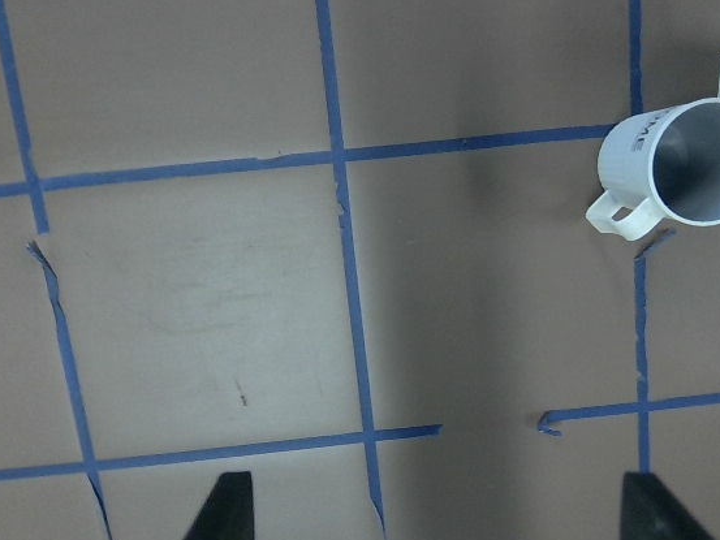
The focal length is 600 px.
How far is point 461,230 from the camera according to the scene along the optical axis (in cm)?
49.3

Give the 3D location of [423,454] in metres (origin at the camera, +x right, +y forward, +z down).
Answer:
(0.056, 0.529, 0.163)

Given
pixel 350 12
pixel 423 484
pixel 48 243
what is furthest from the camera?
pixel 423 484

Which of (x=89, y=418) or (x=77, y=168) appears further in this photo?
(x=89, y=418)

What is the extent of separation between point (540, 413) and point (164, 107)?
0.403 m

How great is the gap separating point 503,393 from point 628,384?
0.110m

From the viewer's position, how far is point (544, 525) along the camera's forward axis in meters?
0.541

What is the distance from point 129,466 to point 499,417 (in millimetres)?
324

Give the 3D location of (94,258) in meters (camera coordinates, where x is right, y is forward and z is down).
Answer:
(-0.215, 0.498, -0.010)

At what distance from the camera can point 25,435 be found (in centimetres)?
52.6

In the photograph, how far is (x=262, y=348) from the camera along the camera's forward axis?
1.679 ft

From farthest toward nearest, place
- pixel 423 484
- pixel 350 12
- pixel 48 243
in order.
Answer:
pixel 423 484
pixel 48 243
pixel 350 12

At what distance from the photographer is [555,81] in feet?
1.546

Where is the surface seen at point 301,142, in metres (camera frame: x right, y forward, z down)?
(-0.046, 0.481, -0.101)

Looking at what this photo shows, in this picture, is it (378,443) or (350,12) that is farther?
(378,443)

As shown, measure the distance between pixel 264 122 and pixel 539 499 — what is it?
40.4 cm

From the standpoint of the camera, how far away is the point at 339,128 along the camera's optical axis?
18.85 inches

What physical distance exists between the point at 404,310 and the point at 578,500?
23.9cm

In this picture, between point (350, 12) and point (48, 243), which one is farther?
point (48, 243)

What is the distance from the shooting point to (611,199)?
470 millimetres

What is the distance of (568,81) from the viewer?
1.546 feet

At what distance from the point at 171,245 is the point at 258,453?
0.194 m

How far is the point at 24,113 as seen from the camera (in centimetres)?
47.8
